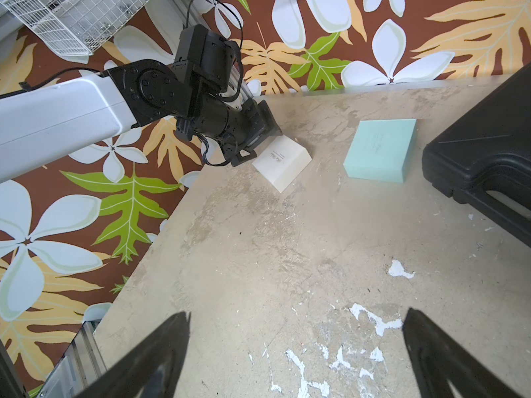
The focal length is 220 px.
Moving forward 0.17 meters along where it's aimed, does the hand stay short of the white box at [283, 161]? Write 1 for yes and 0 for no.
1
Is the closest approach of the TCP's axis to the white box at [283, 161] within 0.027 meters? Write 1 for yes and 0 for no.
0
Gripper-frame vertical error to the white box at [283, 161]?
down by 0.051 meters
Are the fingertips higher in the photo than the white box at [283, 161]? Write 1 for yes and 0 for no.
0
